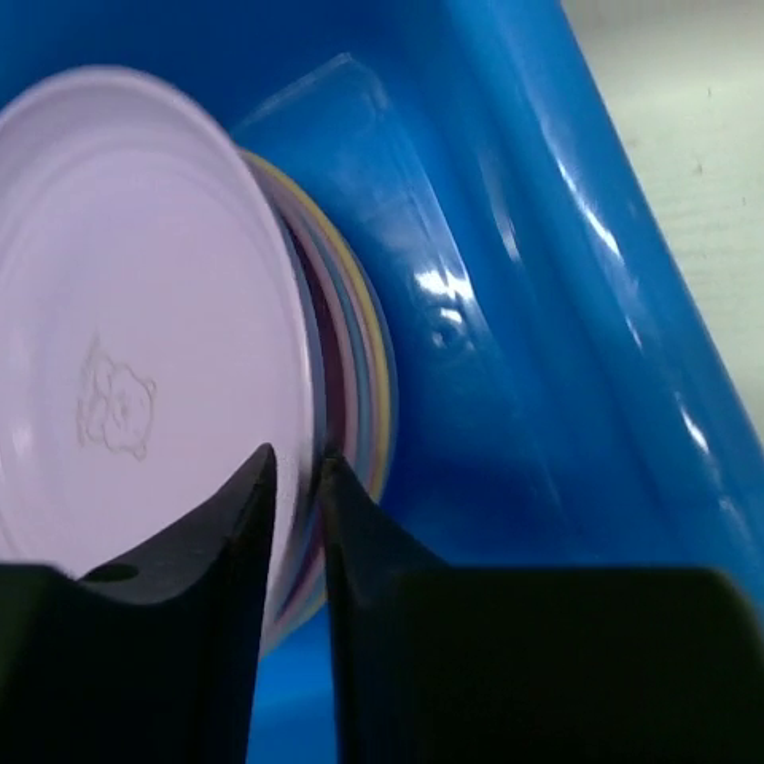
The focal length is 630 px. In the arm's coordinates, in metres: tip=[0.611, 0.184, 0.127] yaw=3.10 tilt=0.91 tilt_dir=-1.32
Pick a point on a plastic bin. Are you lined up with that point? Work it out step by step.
Plastic bin: at (576, 433)
Where the gripper would land if lowered vertically: (400, 425)
Offset right in the image ≈ 0.065 m
Offset up in the image ≈ 0.002 m
Image right, in the arm's axes = (cos(yaw), sin(yaw)) = (cos(3.10), sin(3.10)) = (-0.999, 0.042)
Image up, in the arm's axes = (-sin(yaw), cos(yaw)) = (-0.042, -0.999)
Move = offset right × image right + offset up × image up = 0.065 × (-0.999, 0.042) + 0.002 × (-0.042, -0.999) = (-0.065, 0.001) m
New position = tip + move = (0.611, 0.184) + (-0.065, 0.001) = (0.546, 0.185) m
Distance to move = √((-0.065)² + 0.001²) = 0.065 m
Lined up (within 0.02 m)? 0.065 ≥ 0.02, so no
